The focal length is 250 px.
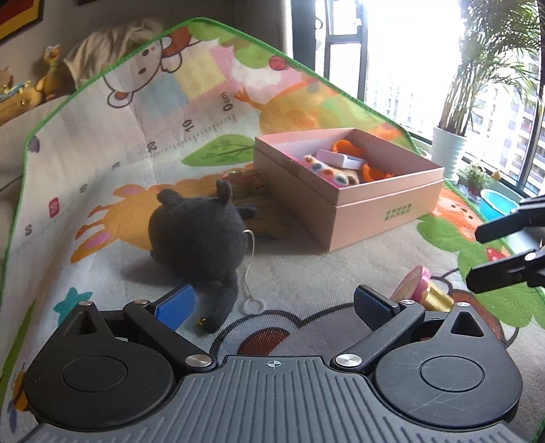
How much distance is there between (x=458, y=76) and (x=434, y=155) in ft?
2.222

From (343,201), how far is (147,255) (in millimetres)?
194

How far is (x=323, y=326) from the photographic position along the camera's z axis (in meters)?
0.180

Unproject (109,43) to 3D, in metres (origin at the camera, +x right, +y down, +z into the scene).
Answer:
(-0.666, -0.737, 0.674)

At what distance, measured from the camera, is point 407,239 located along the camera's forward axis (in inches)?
10.47

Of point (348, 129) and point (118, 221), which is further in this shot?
point (348, 129)

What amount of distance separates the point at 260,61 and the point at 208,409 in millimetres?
616

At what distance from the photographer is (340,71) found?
2.746 m

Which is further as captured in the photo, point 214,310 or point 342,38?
point 342,38

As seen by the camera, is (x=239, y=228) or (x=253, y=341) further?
(x=239, y=228)

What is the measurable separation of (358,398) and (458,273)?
9.92 inches

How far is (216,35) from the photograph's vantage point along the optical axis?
46.6 cm

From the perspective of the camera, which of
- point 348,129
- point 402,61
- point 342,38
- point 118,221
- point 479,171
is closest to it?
point 118,221

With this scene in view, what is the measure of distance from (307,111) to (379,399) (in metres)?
0.584

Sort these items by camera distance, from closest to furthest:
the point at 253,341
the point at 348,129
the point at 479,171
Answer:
the point at 253,341 → the point at 348,129 → the point at 479,171

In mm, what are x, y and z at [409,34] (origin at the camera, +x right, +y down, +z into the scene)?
(1391, -1939, 1760)

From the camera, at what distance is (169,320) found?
10.1 cm

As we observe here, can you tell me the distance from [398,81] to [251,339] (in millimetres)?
2893

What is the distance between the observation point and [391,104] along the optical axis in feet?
7.705

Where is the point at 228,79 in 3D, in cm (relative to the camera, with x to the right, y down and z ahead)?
(-10.1, -32.9, 50.3)

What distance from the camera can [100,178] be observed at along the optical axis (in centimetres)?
48.6

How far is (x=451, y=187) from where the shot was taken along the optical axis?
0.379m

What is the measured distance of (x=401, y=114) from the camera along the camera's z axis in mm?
2309
